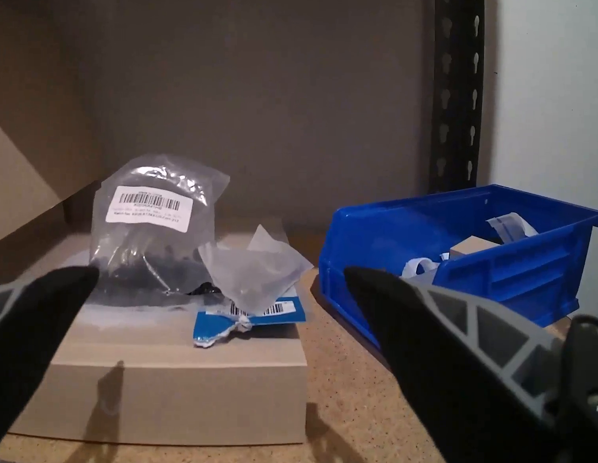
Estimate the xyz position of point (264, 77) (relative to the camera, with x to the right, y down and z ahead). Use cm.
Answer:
(-3.3, -16.7, 40.4)

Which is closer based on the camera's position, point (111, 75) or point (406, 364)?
point (406, 364)

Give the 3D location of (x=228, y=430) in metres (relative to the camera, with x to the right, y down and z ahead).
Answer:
(-0.030, 0.093, 0.180)

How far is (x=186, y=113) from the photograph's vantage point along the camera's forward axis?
406 millimetres

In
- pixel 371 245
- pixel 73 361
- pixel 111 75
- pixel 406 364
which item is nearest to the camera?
pixel 406 364

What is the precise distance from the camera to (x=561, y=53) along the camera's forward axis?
44.4 cm

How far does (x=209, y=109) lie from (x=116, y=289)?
0.27 m

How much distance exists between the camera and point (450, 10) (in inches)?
15.53

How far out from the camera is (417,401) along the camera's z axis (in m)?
0.09

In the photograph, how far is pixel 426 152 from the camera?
0.46 meters

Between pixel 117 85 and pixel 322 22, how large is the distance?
0.779 ft

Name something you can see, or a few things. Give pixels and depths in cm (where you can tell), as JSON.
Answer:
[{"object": "labelled parts bag", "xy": [150, 236], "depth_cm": 20.7}, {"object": "flat cardboard box", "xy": [184, 378], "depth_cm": 16.9}, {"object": "smaller clear bag", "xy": [252, 269]}, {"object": "blue bin", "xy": [486, 274], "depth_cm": 23.3}]

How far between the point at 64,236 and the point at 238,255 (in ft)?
0.60

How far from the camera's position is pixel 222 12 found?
1.218 ft

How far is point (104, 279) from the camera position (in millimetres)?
198

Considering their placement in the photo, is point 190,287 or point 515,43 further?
point 515,43

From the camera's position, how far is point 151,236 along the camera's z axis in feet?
0.68

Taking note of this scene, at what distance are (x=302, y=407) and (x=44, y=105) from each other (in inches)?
11.76
